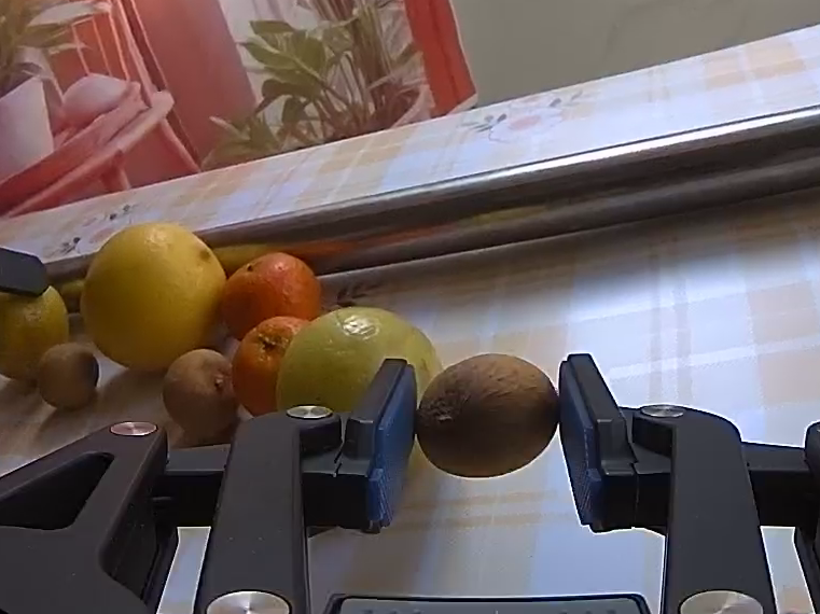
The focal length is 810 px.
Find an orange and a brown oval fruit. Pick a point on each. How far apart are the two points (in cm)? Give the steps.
Orange: pixel (275, 282), depth ≈ 27.9 cm
Brown oval fruit: pixel (490, 414), depth ≈ 12.9 cm
Gap in the image plane ≈ 7.6 cm
Depth gap = 27.9 - 12.9 = 15.0 cm
Total distance = sqrt(gap in the image plane^2 + depth gap^2) = sqrt(7.6^2 + 15.0^2) = 16.8 cm
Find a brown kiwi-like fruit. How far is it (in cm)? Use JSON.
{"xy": [197, 385], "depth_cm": 24.5}
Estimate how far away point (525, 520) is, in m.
0.19
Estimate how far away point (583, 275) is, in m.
0.27
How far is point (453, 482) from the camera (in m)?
0.21
